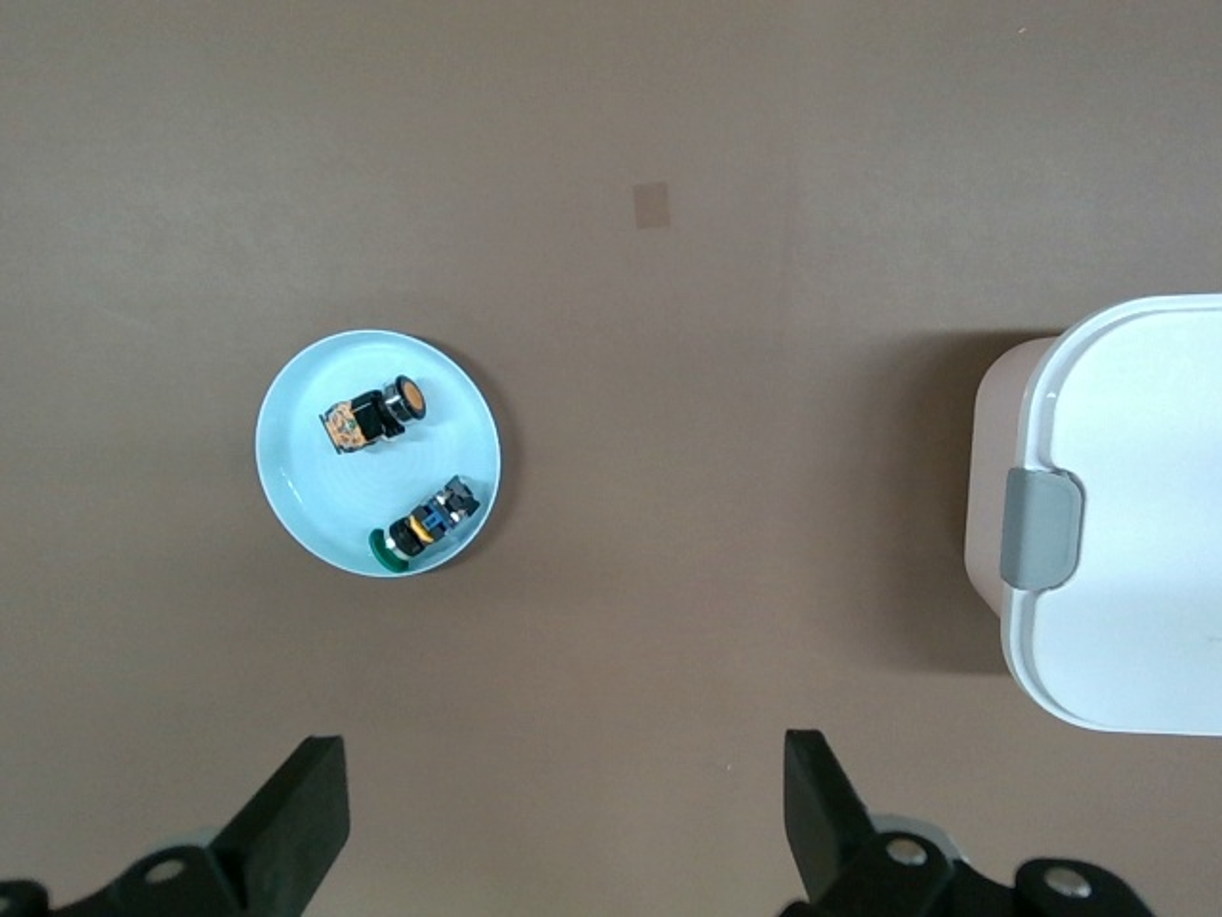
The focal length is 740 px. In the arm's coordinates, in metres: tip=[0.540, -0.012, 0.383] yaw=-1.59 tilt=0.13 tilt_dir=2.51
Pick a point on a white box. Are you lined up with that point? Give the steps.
White box: at (1127, 516)
Spot straight below the gripper: (643, 446)
Offset right in the image ≈ 0.258 m
Offset up in the image ≈ -0.012 m
Image right, in the arm's axes = (cos(yaw), sin(yaw)) = (cos(-1.59), sin(-1.59)) = (-0.019, -1.000)
Image up, in the arm's axes = (-sin(yaw), cos(yaw)) = (1.000, -0.019)
Move = offset right * image right + offset up * image up = 0.258 * (-0.019, -1.000) + (-0.012) * (1.000, -0.019) = (-0.017, -0.258) m
Target = tip + move = (0.540, -0.012) + (-0.017, -0.258) = (0.523, -0.270) m
Length of the move = sqrt((-0.017)^2 + (-0.258)^2) = 0.259 m
Lined up (within 0.02 m)? 0.259 >= 0.02, so no
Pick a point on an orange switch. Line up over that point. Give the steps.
Orange switch: at (373, 417)
Spot straight below the gripper: (643, 446)
Offset right in the image ≈ -0.191 m
Offset up in the image ≈ 0.027 m
Image right, in the arm's axes = (cos(yaw), sin(yaw)) = (cos(-1.59), sin(-1.59)) = (-0.019, -1.000)
Image up, in the arm's axes = (-sin(yaw), cos(yaw)) = (1.000, -0.019)
Move = offset right * image right + offset up * image up = -0.191 * (-0.019, -1.000) + 0.027 * (1.000, -0.019) = (0.031, 0.190) m
Target = tip + move = (0.540, -0.012) + (0.031, 0.190) = (0.571, 0.178) m
Length of the move = sqrt(0.031^2 + 0.190^2) = 0.193 m
Lined up to begin with (within 0.02 m)? 0.193 >= 0.02, so no
